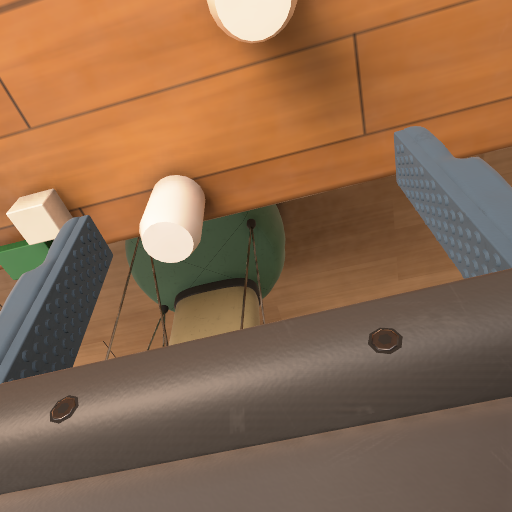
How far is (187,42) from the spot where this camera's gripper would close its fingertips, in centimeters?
34.1

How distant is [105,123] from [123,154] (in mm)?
40

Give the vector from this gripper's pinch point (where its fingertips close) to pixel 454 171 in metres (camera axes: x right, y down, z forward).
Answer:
(0.057, -0.001, -0.042)

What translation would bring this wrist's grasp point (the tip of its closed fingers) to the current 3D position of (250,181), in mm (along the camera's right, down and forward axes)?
(-2, -73, 369)

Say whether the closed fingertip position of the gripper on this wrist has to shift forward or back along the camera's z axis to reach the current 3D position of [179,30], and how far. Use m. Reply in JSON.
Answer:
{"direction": "forward", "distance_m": 0.264}

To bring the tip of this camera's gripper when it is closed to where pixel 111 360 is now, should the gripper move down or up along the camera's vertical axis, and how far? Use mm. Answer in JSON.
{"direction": "down", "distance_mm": 39}

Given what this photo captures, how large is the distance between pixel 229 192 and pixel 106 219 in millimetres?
169

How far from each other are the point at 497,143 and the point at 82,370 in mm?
555

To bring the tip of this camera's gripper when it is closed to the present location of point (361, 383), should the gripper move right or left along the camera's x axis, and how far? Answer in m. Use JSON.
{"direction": "right", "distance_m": 0.019}

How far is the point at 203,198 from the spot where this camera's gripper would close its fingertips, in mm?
371

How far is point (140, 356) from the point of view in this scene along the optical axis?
2.74 inches

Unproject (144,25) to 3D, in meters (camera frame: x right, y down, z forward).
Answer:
(-0.111, -0.229, 0.411)

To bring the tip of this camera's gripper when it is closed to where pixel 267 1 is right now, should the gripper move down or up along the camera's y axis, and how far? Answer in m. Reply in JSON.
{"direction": "up", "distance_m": 0.157}

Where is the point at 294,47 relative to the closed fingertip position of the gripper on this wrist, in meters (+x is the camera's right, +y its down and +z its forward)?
(0.045, -0.194, 0.276)

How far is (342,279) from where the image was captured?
5.452 feet

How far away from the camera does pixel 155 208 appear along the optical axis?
448 millimetres

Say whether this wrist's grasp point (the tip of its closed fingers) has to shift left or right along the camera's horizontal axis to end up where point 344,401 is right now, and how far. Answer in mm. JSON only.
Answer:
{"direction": "right", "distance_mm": 16}

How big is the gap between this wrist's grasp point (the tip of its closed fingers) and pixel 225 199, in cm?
38.9

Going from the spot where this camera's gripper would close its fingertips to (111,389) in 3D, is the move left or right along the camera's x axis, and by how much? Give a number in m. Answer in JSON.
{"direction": "left", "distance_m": 0.018}

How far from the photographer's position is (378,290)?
5.590 ft
